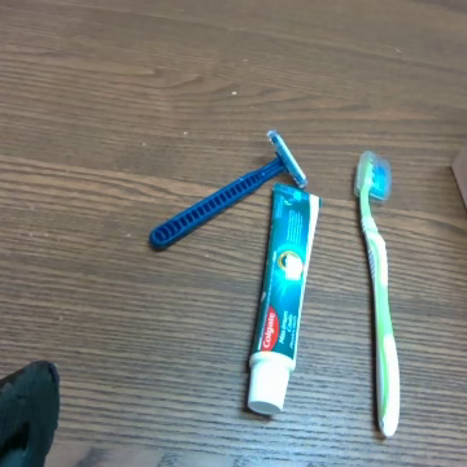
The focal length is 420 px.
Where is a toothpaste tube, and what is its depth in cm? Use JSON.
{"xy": [295, 203], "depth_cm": 26.7}
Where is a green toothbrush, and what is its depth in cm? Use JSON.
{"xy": [372, 187], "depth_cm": 29.9}
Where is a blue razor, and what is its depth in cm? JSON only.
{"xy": [205, 209], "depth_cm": 25.8}
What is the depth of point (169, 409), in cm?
19.3
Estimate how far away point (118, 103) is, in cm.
31.5
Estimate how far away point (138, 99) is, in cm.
32.2
